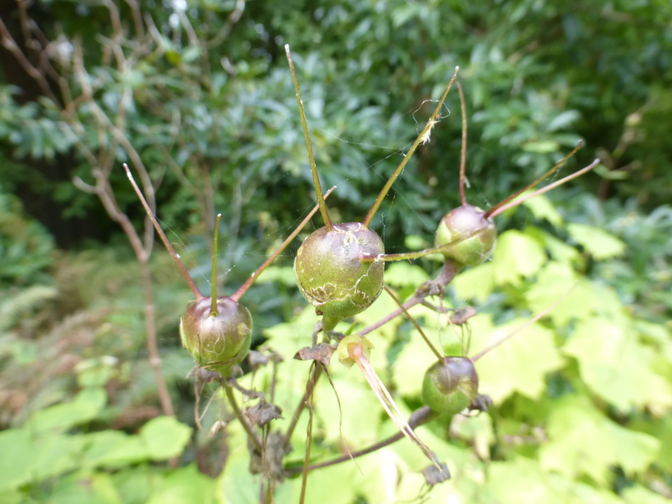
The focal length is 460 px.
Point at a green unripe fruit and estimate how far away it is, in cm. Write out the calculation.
Position in the image: (340, 270)
Edge pixels: (326, 330), (351, 222)
Apparent span = √((351 - 326)² + (330 - 222)²) = 111 px
Real span ≈ 1.5 cm
Depth = focal length × real span / apparent span = 460 × 1.5 / 111 = 6.2 cm
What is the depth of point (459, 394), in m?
0.082
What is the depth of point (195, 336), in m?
0.071
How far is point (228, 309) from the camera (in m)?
0.072
